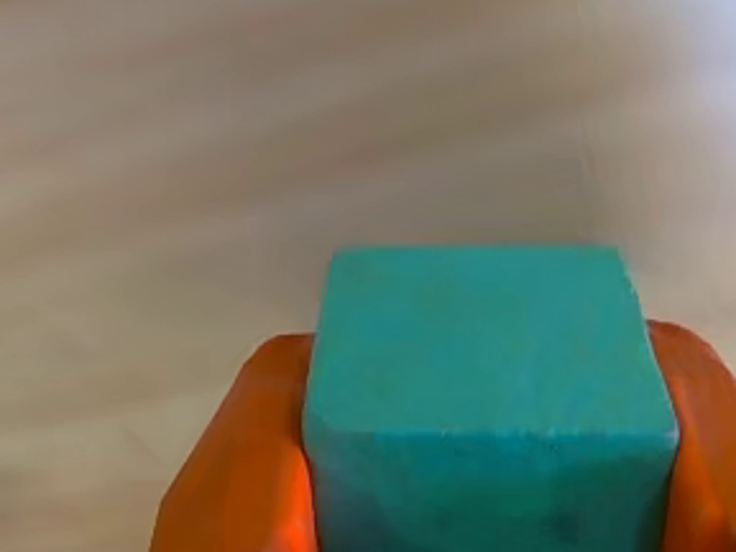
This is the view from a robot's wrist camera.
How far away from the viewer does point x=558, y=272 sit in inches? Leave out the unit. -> 5.1
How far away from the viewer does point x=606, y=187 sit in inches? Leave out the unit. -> 6.4
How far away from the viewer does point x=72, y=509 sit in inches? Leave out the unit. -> 8.6
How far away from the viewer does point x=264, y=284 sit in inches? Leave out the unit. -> 7.1
